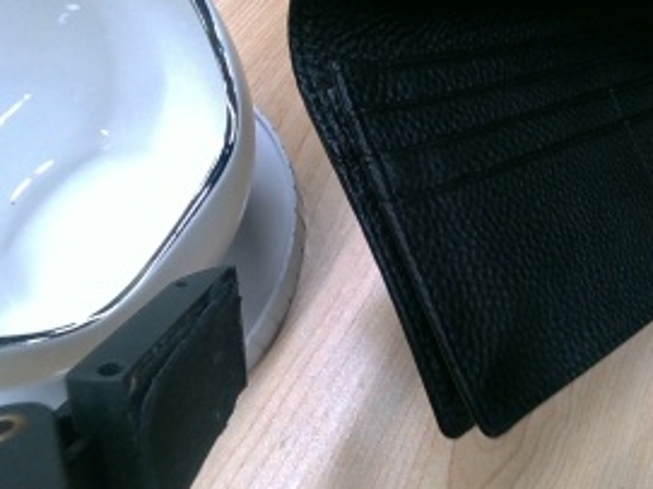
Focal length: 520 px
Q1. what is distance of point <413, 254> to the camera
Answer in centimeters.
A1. 9.2

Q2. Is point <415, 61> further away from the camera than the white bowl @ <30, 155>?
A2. no

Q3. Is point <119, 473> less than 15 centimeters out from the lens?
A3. yes

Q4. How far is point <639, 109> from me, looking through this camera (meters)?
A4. 0.166

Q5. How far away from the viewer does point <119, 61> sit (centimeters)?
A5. 19.5

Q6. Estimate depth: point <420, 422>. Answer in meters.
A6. 0.169

